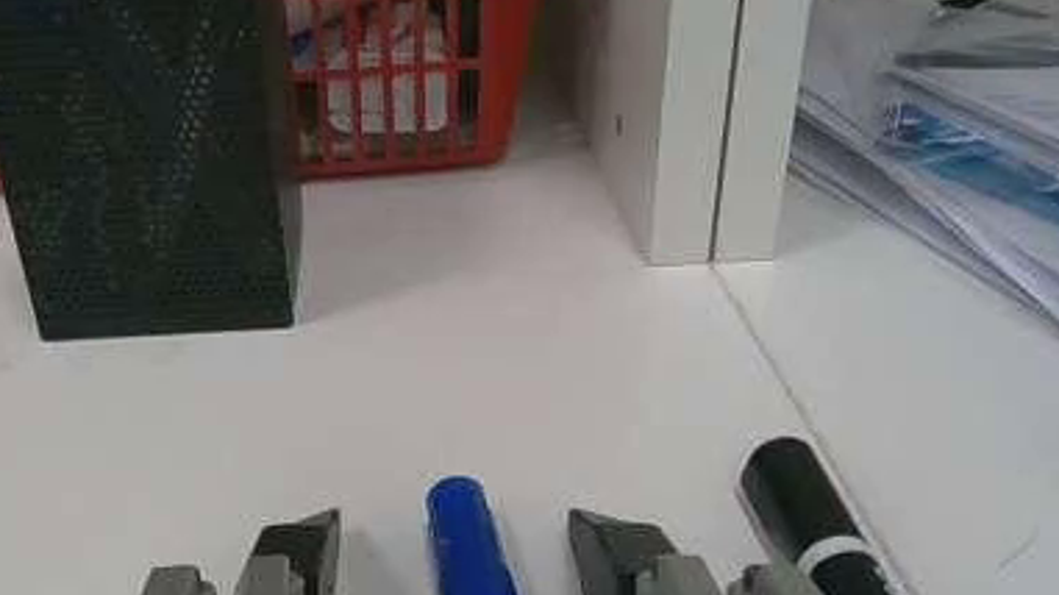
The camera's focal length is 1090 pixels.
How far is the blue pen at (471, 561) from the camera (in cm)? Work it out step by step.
Physical span ≈ 1.3 cm
Endpoints: (435, 567), (506, 556)
Span in the image = √((506 − 435)² + (567 − 556)²) = 72 px
Distance from the camera = focal length × physical span ÷ span in the image = 1090 × 1.3 ÷ 72 = 19.7 cm
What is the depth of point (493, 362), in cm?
28.7
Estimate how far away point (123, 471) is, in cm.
25.4
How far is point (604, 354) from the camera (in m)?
0.288
